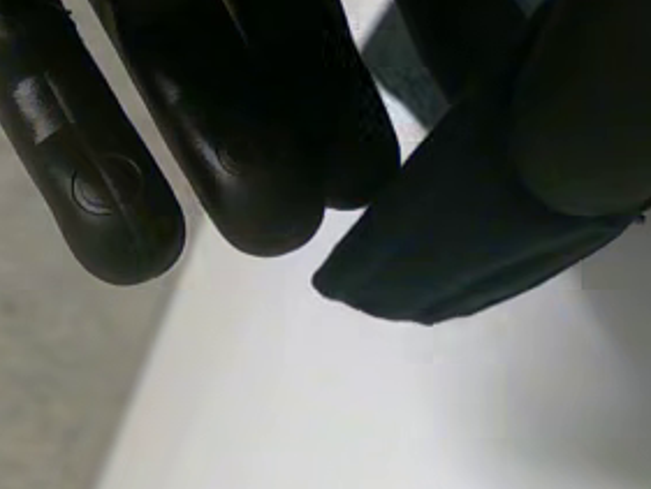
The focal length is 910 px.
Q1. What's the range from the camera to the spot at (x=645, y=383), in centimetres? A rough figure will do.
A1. 20 centimetres

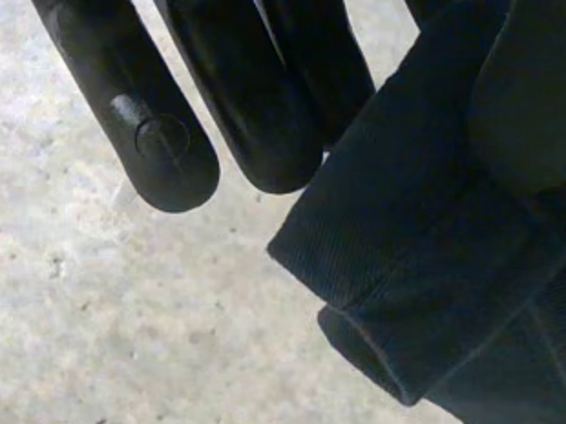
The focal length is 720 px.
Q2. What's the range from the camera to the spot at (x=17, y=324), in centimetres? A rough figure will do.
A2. 77 centimetres

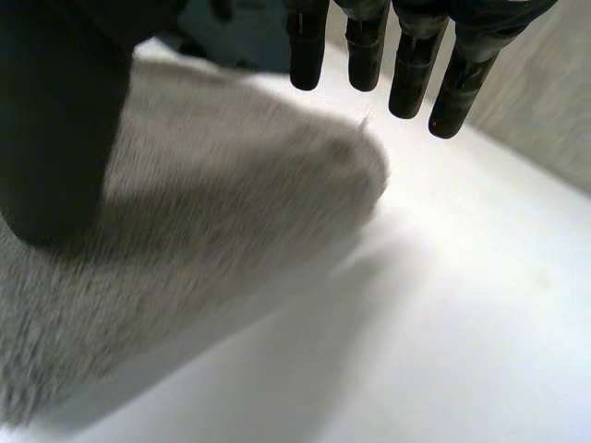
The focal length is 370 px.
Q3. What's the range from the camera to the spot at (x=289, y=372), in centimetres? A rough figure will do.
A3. 16 centimetres

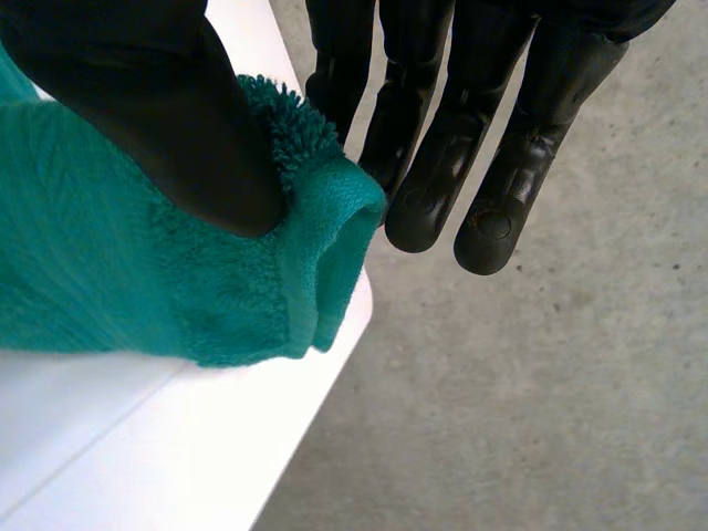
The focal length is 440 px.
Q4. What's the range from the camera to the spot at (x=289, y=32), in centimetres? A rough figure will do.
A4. 57 centimetres

